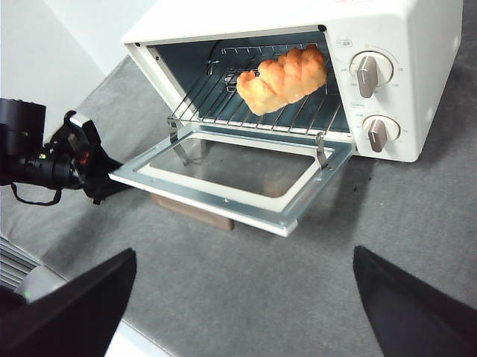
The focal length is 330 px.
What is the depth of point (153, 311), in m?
0.418
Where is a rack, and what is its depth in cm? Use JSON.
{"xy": [212, 102], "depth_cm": 56.6}
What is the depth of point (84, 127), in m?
0.478
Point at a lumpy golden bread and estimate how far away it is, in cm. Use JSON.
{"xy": [288, 78], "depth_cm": 37.9}
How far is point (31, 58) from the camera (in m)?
1.346
